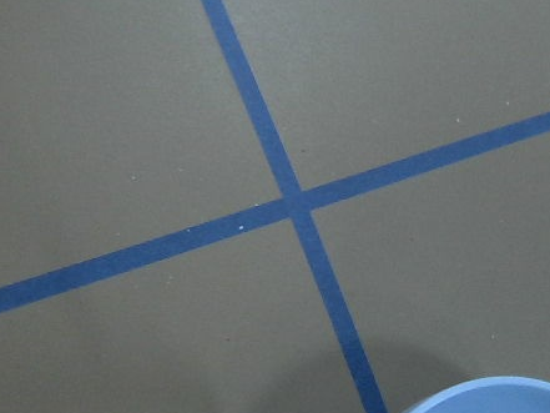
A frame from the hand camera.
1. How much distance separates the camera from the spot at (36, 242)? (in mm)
244 millimeters.
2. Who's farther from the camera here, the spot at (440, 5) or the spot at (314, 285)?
The spot at (440, 5).
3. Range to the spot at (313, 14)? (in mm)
292 millimeters.
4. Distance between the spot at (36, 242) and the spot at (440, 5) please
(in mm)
231 millimeters.
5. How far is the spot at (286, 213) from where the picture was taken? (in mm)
265 millimeters.
